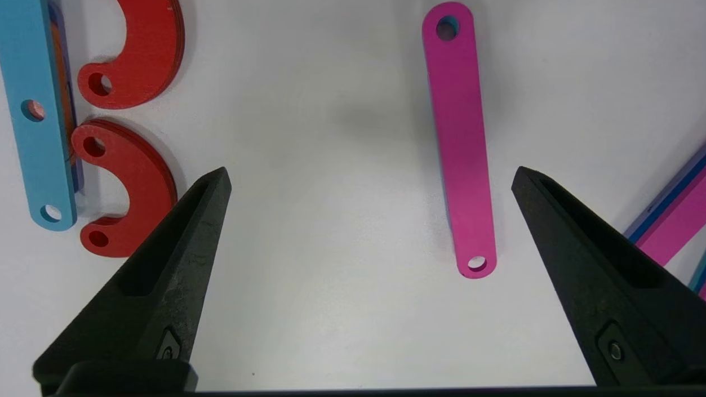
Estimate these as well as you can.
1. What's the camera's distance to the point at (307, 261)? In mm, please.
199mm
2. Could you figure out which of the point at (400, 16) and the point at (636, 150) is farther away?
the point at (636, 150)
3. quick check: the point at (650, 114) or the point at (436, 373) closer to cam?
the point at (650, 114)
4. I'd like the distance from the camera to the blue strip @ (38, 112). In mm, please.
156mm
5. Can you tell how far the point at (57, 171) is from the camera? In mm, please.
163mm
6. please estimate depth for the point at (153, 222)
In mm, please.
179mm
